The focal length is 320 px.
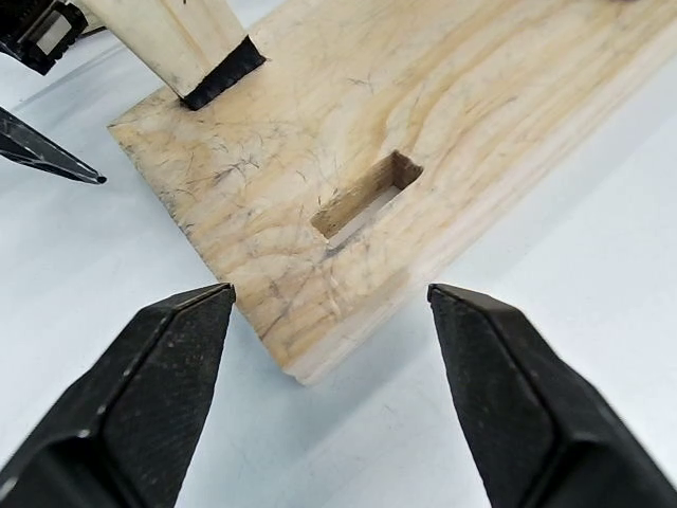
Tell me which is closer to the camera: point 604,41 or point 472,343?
point 472,343

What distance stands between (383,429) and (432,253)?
2.41 inches

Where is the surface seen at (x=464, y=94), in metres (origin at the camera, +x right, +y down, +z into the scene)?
(0.048, -0.066, 0.119)

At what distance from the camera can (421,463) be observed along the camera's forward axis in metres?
0.103

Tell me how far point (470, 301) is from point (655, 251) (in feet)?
0.313

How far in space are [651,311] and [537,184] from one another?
61 millimetres

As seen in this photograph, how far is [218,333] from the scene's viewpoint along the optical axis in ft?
0.289

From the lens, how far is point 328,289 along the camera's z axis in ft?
0.316

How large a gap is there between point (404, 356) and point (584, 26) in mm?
146

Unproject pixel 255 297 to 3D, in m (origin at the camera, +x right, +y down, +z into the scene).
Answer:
(-0.025, 0.007, 0.101)

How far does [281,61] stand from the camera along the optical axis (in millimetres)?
142

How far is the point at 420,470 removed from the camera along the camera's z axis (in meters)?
0.102

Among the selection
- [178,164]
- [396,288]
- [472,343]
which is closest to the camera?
[472,343]

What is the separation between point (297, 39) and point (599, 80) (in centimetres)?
12.1

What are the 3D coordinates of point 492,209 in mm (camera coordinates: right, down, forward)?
(56, -23, 115)

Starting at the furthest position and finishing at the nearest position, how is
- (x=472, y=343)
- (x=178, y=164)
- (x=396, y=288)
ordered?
(x=178, y=164) > (x=396, y=288) > (x=472, y=343)

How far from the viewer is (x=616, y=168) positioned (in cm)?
13.1

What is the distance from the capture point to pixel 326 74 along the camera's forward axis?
13.4 cm

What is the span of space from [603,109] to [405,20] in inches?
3.46

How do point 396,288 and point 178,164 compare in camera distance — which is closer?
point 396,288

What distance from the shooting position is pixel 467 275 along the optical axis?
127 mm

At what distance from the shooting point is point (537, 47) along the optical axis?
121mm
